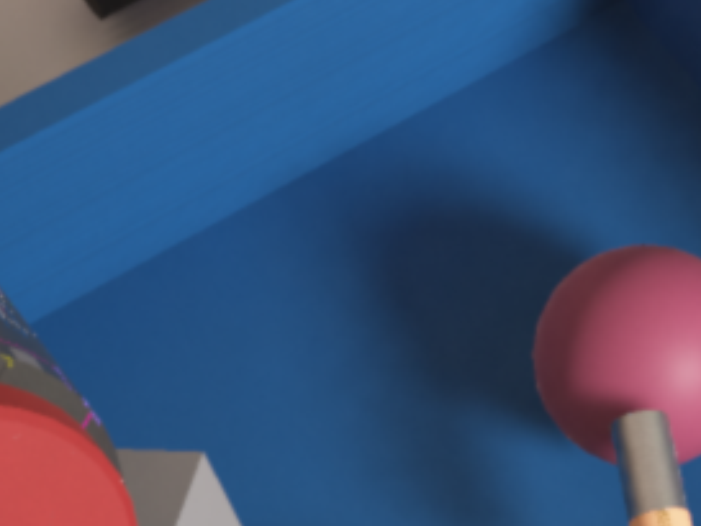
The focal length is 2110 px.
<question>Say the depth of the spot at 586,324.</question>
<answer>50.7 centimeters.</answer>
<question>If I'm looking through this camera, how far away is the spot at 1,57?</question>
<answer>Maybe 64.2 centimeters.</answer>
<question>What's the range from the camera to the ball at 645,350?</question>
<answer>The depth is 49.9 centimeters.</answer>
